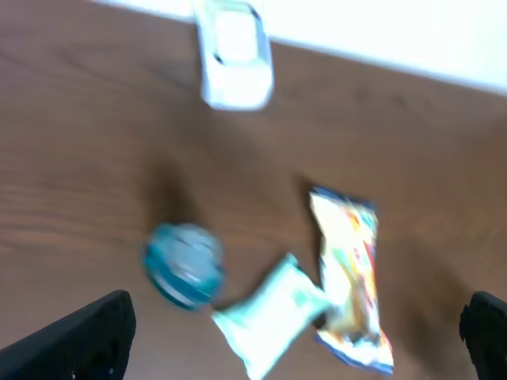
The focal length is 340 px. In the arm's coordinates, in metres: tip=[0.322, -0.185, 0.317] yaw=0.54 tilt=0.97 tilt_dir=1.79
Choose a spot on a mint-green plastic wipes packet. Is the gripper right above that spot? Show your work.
Mint-green plastic wipes packet: at (263, 322)
Going straight down, the gripper lands at: (167, 341)
Offset right in the image ≈ 0.095 m
Offset up in the image ≈ 0.020 m
Image right, in the arm's axes = (cos(yaw), sin(yaw)) = (cos(0.54), sin(0.54)) = (0.858, 0.514)
Image up, in the arm's axes = (-sin(yaw), cos(yaw)) = (-0.514, 0.858)
Move = offset right × image right + offset up × image up = 0.095 × (0.858, 0.514) + 0.020 × (-0.514, 0.858) = (0.071, 0.066) m
New position = tip + move = (0.322, -0.185) + (0.071, 0.066) = (0.393, -0.119) m
Distance to move = √(0.071² + 0.066²) = 0.097 m
Lined up (within 0.02 m)? 0.097 ≥ 0.02, so no
